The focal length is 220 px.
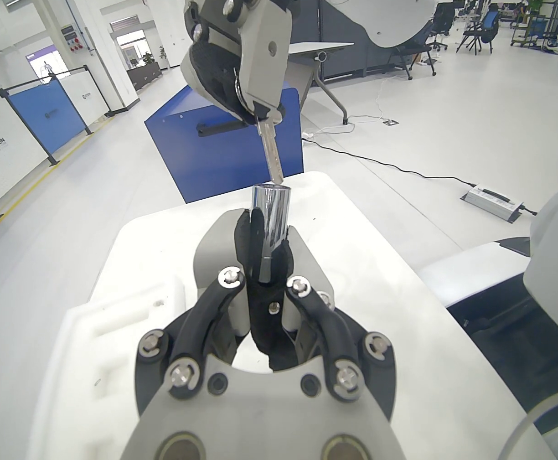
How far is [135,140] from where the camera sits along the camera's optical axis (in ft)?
10.280

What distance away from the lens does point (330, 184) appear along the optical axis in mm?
582

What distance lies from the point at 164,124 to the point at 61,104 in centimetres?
493.3

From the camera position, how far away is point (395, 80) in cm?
351.2

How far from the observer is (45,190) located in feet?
7.811

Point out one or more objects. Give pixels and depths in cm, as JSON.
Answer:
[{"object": "blade", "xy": [270, 146], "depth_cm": 11.7}, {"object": "lock", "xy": [272, 213], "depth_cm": 10.9}]

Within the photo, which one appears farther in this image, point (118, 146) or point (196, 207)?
point (118, 146)

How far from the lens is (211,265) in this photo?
8.8 centimetres

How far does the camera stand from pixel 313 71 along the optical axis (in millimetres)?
2034

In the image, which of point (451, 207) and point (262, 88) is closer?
point (262, 88)

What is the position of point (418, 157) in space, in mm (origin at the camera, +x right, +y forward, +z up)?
(1140, 1808, 597)

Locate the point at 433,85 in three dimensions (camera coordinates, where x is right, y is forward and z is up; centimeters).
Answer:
(222.0, 308.7, 207.9)

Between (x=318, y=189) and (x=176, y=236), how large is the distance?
1.240ft

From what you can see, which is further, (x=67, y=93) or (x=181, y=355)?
(x=67, y=93)

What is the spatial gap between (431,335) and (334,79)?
15.533 feet

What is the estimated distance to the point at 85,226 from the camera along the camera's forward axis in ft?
5.505

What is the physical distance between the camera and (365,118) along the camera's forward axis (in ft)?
8.252

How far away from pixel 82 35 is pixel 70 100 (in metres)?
1.481
